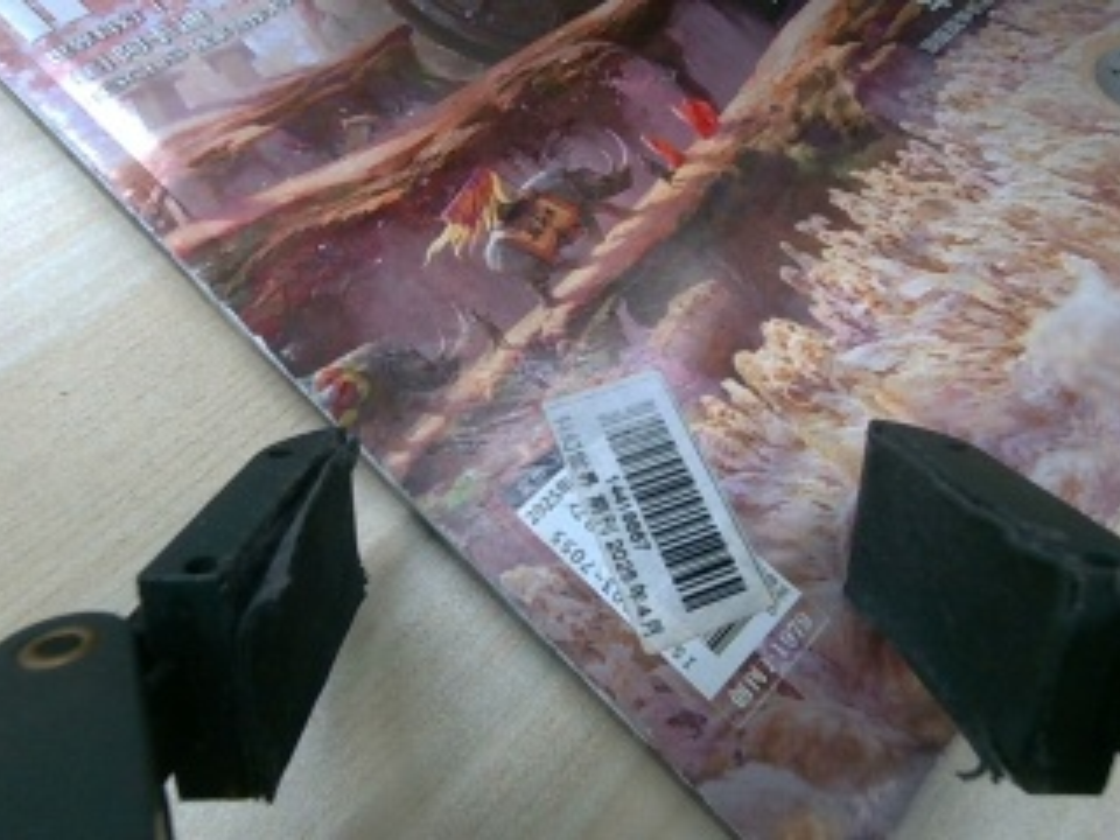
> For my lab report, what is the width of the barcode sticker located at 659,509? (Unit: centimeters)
~1.9 cm
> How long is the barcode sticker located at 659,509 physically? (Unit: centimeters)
~3.8 cm
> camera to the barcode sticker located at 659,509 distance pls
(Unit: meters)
~0.107 m
